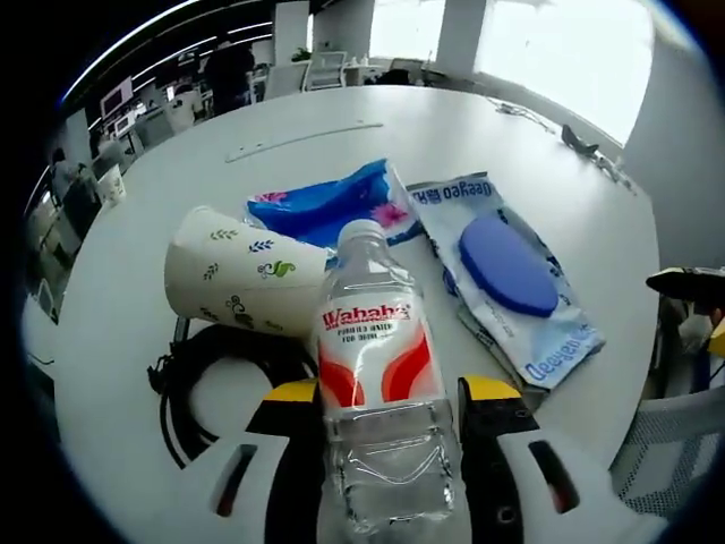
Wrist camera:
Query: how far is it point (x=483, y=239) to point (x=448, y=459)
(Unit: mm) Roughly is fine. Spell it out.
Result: one hundred sixty-nine millimetres
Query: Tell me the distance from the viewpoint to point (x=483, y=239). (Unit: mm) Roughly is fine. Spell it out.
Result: one hundred ninety-two millimetres
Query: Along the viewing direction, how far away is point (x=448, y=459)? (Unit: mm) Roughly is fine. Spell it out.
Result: seventy-three millimetres
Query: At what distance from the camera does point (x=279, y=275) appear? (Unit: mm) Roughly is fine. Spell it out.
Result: one hundred four millimetres
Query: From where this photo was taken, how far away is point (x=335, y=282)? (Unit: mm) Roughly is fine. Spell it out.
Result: one hundred eight millimetres
